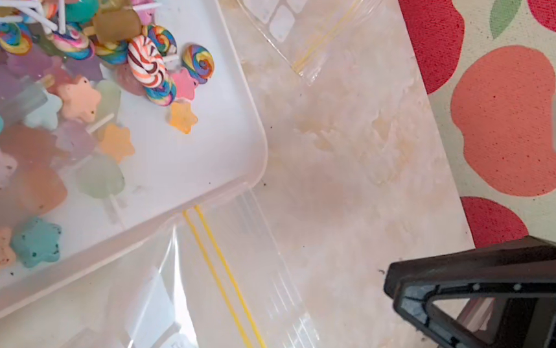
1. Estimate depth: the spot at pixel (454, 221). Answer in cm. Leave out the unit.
56.6
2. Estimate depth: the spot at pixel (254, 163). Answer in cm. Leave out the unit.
32.4
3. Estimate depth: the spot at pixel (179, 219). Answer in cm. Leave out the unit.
27.3
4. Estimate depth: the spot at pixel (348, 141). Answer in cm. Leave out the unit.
43.4
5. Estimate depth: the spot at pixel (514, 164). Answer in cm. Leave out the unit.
60.8
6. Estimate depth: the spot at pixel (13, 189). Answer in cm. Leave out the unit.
20.0
